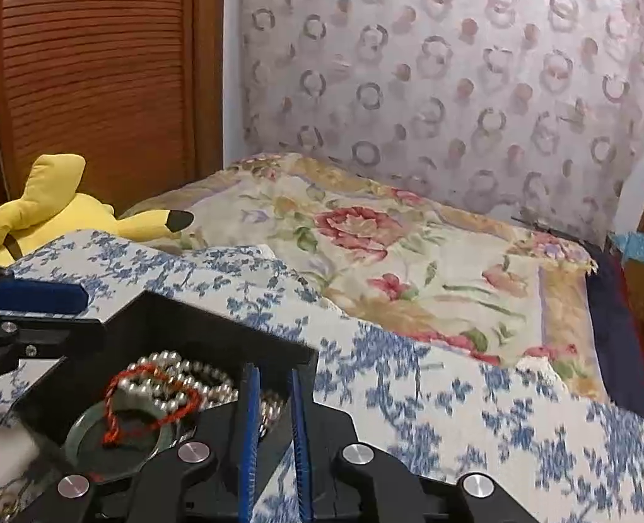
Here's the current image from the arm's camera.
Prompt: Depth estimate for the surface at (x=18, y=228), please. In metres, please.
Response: Its depth is about 0.536 metres.

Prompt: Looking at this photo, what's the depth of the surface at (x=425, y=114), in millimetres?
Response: That's 1834 millimetres.

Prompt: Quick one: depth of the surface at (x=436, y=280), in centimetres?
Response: 93.2 centimetres, roughly.

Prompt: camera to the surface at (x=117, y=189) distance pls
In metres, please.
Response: Estimated at 1.039 metres.

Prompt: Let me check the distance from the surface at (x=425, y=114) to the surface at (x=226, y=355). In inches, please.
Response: 74.2 inches

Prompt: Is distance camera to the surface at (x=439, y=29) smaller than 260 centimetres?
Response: Yes

